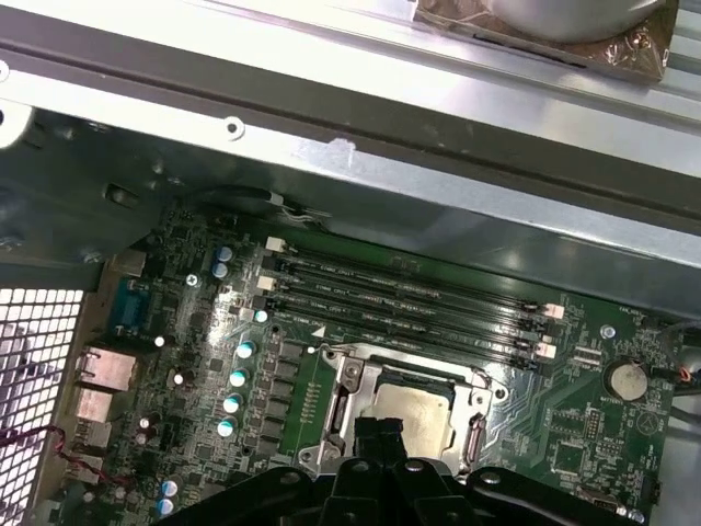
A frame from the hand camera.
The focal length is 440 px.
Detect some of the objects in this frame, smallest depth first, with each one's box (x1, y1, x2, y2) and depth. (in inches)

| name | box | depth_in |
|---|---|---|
| silver round metal object | [481, 471, 501, 485] | 4.2 |
| silver round metal object | [404, 460, 424, 472] | 4.5 |
| dark red cable | [0, 425, 131, 487] | 8.0 |
| blue silver capacitor | [156, 499, 174, 517] | 8.6 |
| blue silver capacitor | [211, 262, 228, 279] | 8.9 |
| blue silver capacitor | [216, 247, 233, 263] | 9.0 |
| silver round metal object | [608, 362, 648, 402] | 9.1 |
| black memory slot | [286, 285, 518, 346] | 9.2 |
| green computer motherboard | [70, 208, 673, 526] | 9.2 |
| black memory slot | [275, 294, 519, 358] | 9.2 |
| black memory slot | [285, 271, 527, 339] | 9.3 |
| black memory slot | [290, 260, 524, 323] | 9.3 |
| silver round metal object | [600, 324, 617, 340] | 9.3 |

